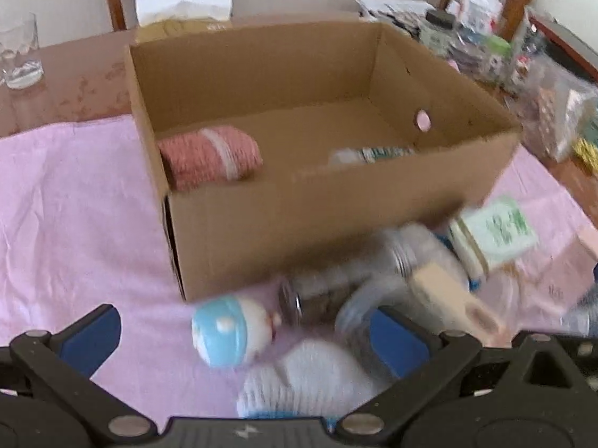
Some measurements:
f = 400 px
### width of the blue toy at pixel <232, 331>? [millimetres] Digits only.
48

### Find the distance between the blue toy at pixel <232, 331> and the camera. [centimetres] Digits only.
21.5

